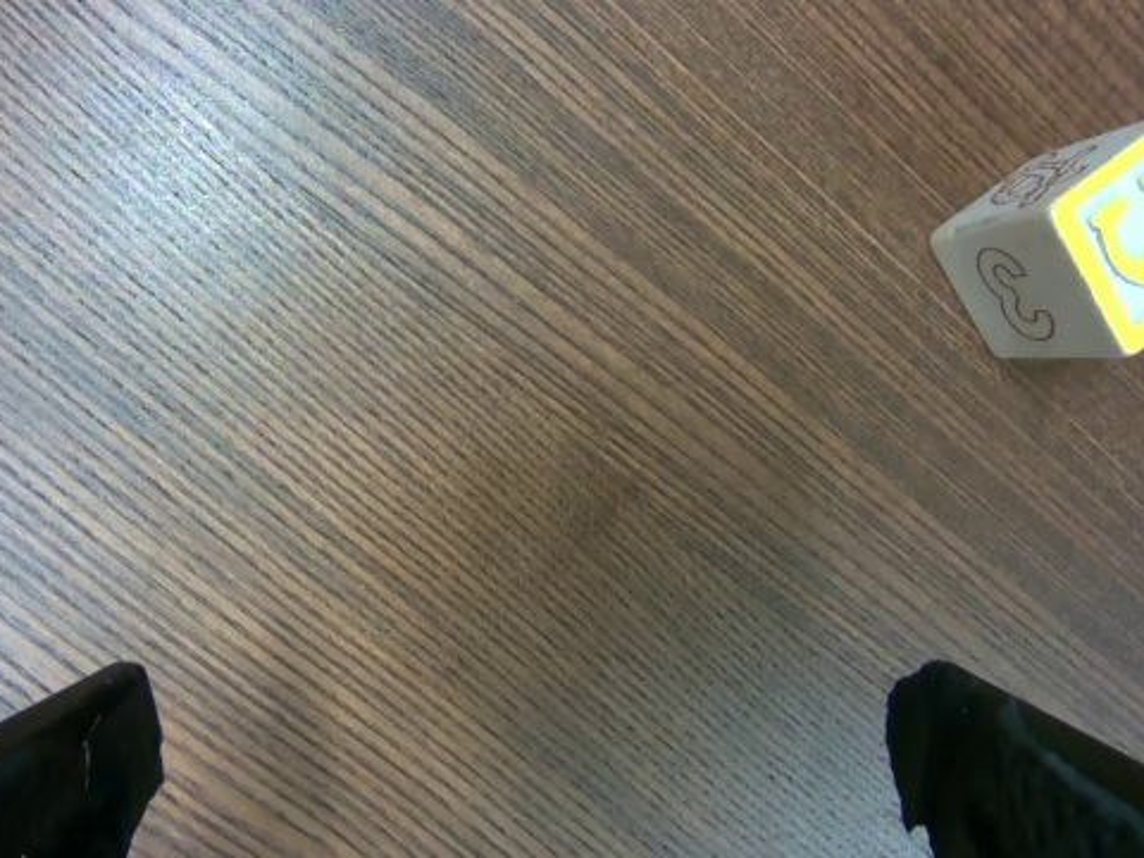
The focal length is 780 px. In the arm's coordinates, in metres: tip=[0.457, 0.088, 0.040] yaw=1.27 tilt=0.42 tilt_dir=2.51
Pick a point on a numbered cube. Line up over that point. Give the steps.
Numbered cube: at (1099, 241)
Where the gripper would land: (493, 590)
Error right in the image ≈ 0.097 m
Error up in the image ≈ 0.065 m
Image right, in the arm's axes = (cos(yaw), sin(yaw)) = (cos(1.27), sin(1.27)) = (0.296, 0.955)
Image up, in the arm's axes = (-sin(yaw), cos(yaw)) = (-0.955, 0.296)
Move = error right × image right + error up × image up = 0.097 × (0.296, 0.955) + 0.065 × (-0.955, 0.296) = (-0.033, 0.112) m
New position = tip + move = (0.457, 0.088) + (-0.033, 0.112) = (0.424, 0.200) m
Length of the move = √((-0.033)² + 0.112²) = 0.117 m
Lined up before the move (within 0.02 m)? 0.117 ≥ 0.02, so no
